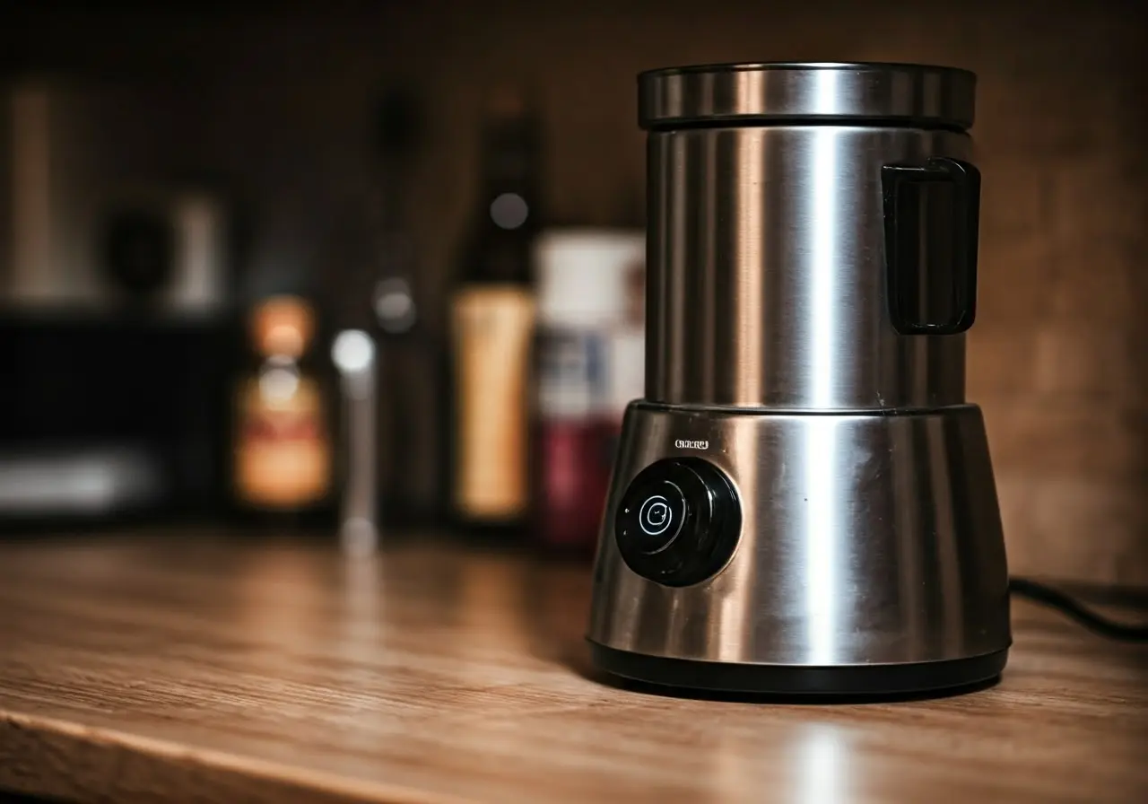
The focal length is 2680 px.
1. The black handle — depth? Answer in centimetres.
97cm
2. Can you measure the appliance lid rim at [807, 92] to the stainless steel appliance body at [804, 390]? Answer in centimetres.
11cm
3. What's the depth to the black base rim at [800, 676]? Answer in centimetres.
94cm
